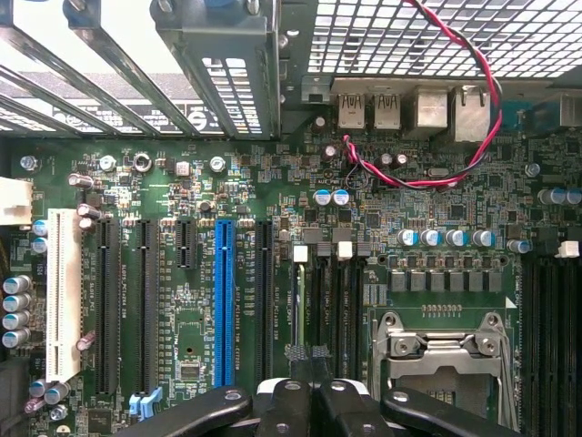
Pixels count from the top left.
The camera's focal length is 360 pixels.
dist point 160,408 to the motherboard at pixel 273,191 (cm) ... 13.2
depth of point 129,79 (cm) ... 11.4
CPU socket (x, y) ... 444,350
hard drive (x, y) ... Hard drive not visible
